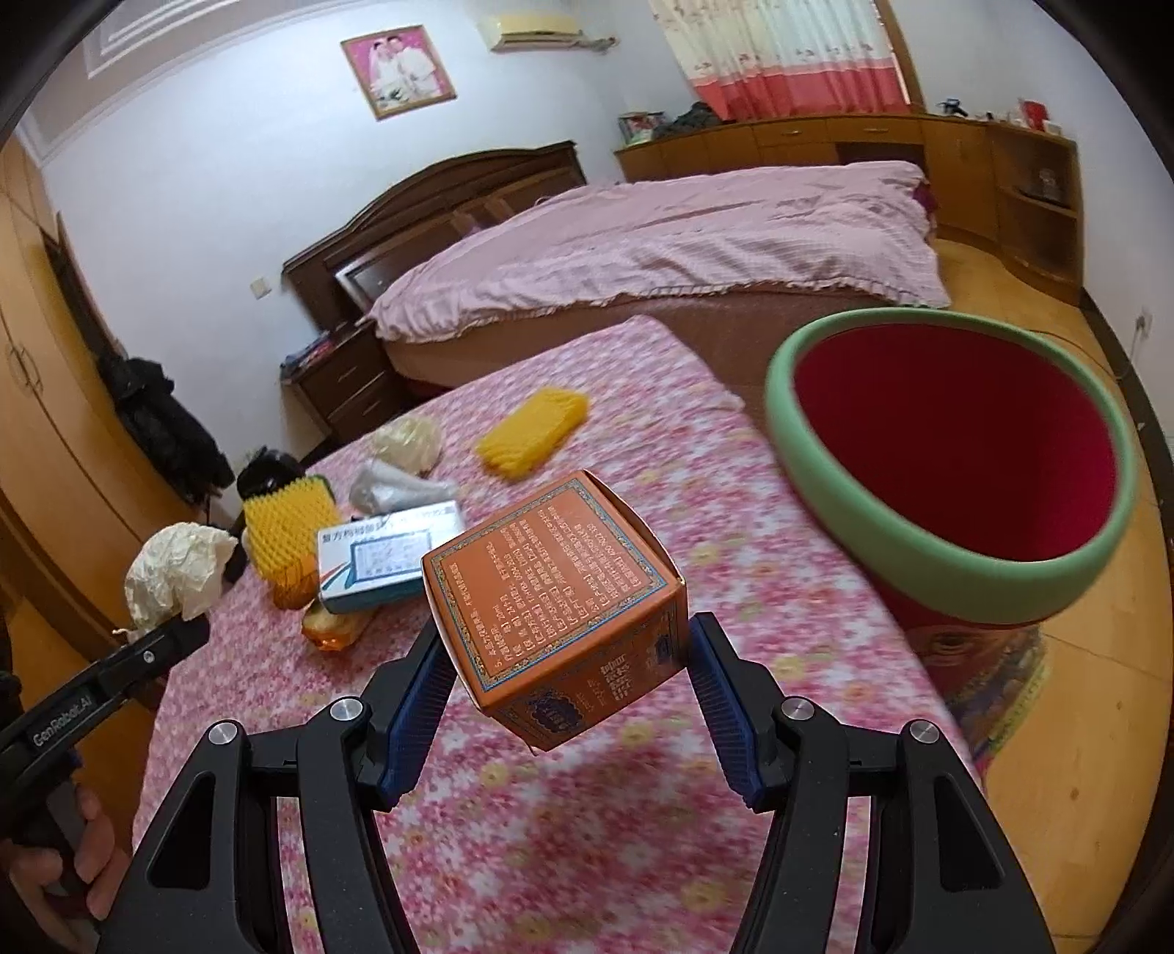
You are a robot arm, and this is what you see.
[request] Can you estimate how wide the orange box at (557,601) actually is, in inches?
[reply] Somewhere near 1.9 inches.
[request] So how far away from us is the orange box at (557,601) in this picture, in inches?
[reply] About 3.5 inches from the camera.
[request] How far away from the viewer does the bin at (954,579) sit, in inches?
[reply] Roughly 5.2 inches from the viewpoint.
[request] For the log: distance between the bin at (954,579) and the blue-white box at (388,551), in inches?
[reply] About 10.7 inches apart.
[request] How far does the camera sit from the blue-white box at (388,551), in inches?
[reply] The depth is 9.2 inches.
